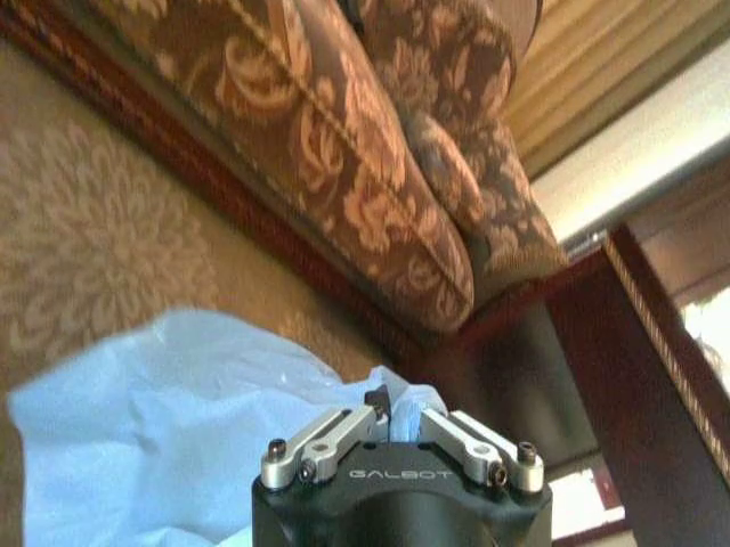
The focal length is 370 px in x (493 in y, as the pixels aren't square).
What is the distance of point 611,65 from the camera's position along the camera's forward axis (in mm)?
2642

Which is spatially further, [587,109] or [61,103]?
[587,109]

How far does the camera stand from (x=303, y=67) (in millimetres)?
694

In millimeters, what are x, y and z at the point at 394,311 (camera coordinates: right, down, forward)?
(85, 90, 1316)

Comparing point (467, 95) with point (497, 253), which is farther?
point (467, 95)

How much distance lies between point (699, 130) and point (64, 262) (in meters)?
2.777

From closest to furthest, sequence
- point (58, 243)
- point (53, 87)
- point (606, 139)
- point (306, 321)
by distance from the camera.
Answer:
point (58, 243) < point (53, 87) < point (306, 321) < point (606, 139)

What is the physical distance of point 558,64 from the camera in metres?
2.668

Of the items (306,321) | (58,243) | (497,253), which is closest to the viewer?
(58,243)

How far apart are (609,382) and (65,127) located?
1.061 metres

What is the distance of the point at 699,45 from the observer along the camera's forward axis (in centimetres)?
253.0

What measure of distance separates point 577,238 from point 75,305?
2.489 m

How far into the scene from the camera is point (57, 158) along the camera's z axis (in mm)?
705

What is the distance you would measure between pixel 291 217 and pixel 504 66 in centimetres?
111.9

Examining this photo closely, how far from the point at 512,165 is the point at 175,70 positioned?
1336 millimetres

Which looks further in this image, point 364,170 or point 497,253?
point 497,253

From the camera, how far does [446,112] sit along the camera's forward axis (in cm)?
152.6

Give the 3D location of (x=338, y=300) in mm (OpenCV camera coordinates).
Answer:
(-102, 54, 1196)

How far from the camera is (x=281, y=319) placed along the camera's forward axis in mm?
1074

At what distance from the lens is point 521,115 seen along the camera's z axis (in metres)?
2.928

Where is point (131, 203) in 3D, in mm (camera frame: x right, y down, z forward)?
(-519, -121, 803)

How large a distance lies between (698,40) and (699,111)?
30.96 inches

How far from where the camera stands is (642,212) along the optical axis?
82.99 inches
